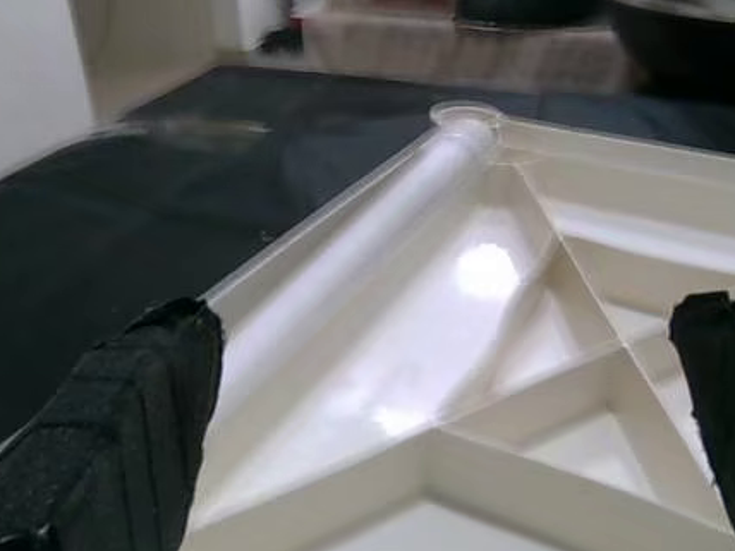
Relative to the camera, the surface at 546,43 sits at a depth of 96 centimetres.
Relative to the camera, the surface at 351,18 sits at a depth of 102 centimetres.
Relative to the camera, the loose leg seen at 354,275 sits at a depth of 35 centimetres.
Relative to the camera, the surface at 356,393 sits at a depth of 29 centimetres.
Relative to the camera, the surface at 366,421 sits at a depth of 28 centimetres.
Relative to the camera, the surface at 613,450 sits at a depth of 26 centimetres.
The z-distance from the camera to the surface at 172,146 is 55 centimetres.
